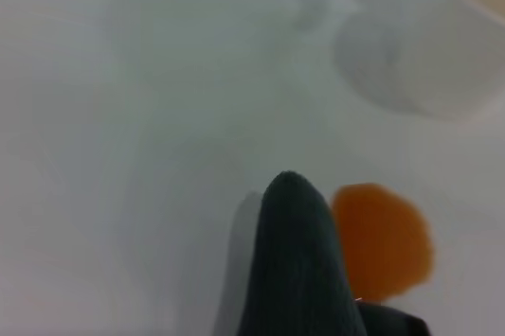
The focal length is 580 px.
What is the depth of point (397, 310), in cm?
23.4
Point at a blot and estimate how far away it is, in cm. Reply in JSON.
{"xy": [383, 239], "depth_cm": 25.3}
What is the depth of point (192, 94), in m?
0.284
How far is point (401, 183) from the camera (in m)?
0.269
